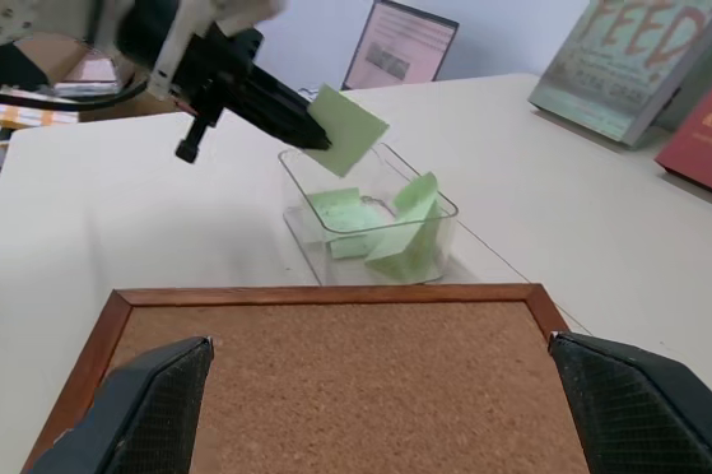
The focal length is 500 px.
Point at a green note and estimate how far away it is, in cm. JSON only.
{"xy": [354, 128], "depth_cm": 32.7}
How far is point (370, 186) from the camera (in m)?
0.46
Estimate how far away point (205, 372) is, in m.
0.10
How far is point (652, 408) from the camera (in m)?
0.07
